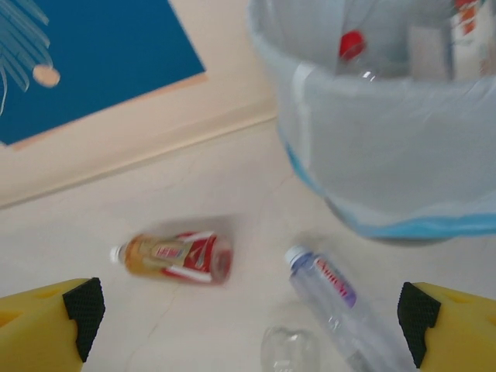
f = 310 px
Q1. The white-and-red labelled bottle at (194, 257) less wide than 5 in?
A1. Yes.

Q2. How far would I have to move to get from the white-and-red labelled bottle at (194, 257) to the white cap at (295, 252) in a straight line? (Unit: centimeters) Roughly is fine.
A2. 13 cm.

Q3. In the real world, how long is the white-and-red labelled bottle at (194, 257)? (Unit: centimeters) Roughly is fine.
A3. 18 cm.

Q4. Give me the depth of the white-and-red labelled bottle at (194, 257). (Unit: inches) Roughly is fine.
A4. 15 in.

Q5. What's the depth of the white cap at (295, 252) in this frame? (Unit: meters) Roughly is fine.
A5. 0.37 m.

